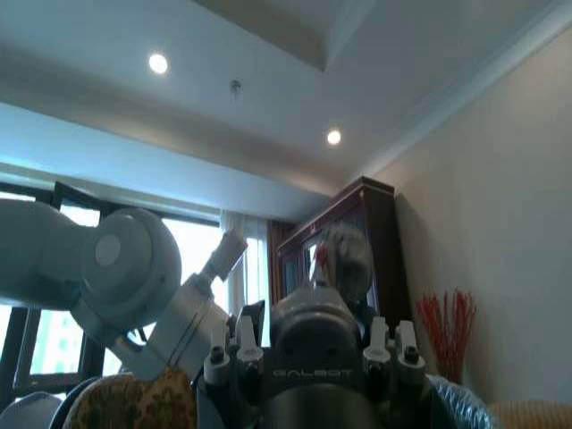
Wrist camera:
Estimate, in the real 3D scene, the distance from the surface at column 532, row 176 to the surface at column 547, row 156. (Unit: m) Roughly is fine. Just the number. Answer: 0.1
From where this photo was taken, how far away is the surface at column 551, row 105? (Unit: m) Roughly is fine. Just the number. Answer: 1.6
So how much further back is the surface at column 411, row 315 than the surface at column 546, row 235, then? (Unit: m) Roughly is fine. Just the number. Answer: 0.7
